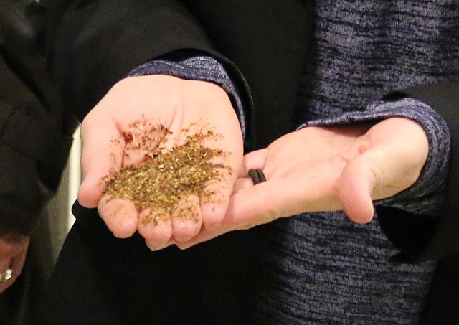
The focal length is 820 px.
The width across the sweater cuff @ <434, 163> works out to 8 centimetres.
